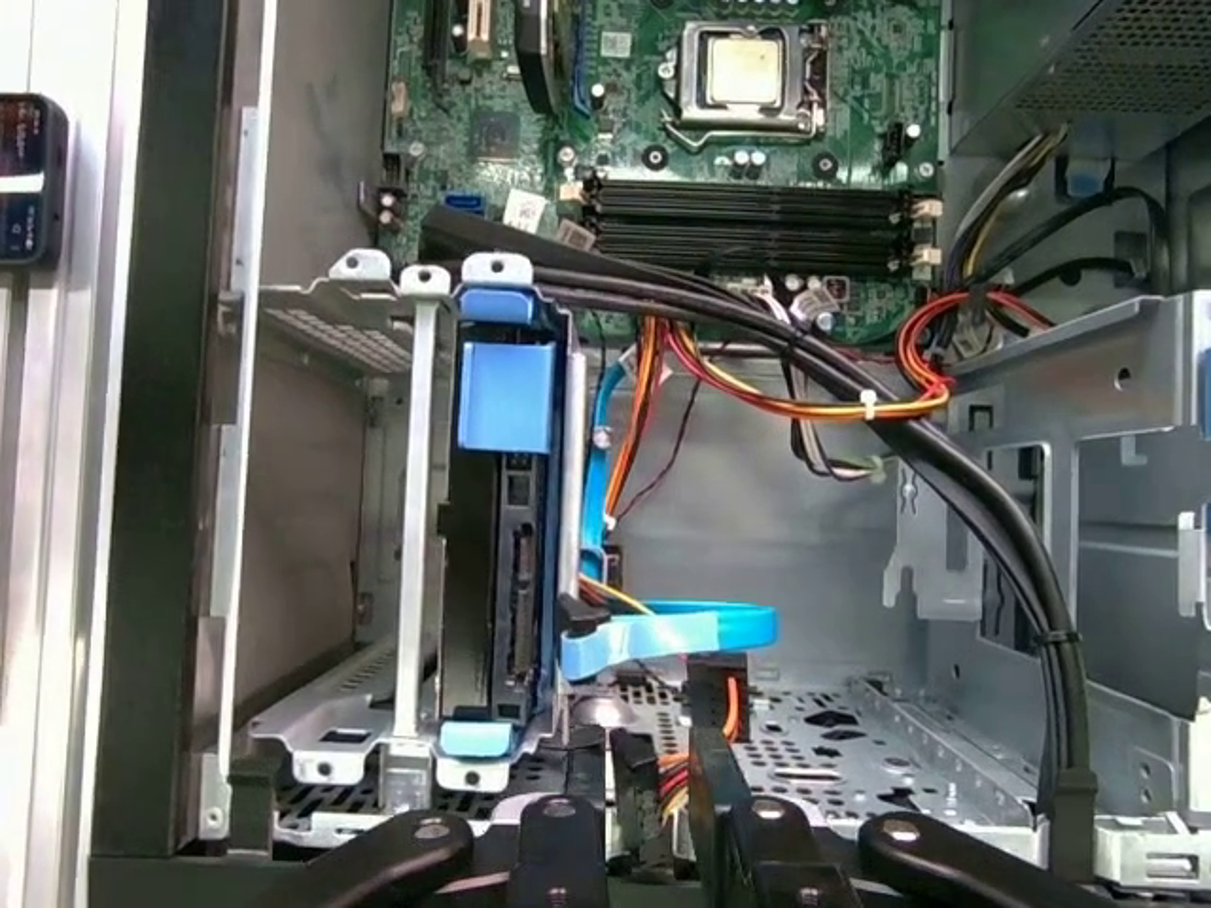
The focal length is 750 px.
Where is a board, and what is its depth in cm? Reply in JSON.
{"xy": [464, 131], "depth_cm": 32.7}
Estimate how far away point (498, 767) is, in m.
0.18
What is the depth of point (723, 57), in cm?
32.2
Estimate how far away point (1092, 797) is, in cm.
16.6
